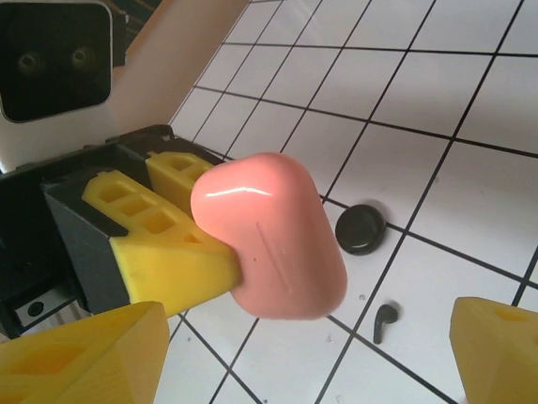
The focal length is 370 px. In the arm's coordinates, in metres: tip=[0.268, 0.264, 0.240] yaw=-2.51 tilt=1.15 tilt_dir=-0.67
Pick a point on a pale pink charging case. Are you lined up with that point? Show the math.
Pale pink charging case: at (257, 202)
Where the gripper would land if lowered straight down: (484, 393)
Offset right in the image ~ -0.009 m
Offset up in the image ~ 0.031 m
Image right, in the arm's axes = (cos(yaw), sin(yaw)) = (cos(-2.51), sin(-2.51)) = (-0.807, -0.590)
Image up, in the arm's axes = (-sin(yaw), cos(yaw)) = (0.590, -0.807)
Move = offset right * image right + offset up * image up = -0.009 * (-0.807, -0.590) + 0.031 * (0.590, -0.807) = (0.026, -0.020) m
Target = tip + move = (0.268, 0.264) + (0.026, -0.020) = (0.294, 0.244) m
Distance to move = sqrt(0.026**2 + (-0.020)**2) = 0.033 m
Lined up (within 0.02 m)? 0.033 >= 0.02, so no
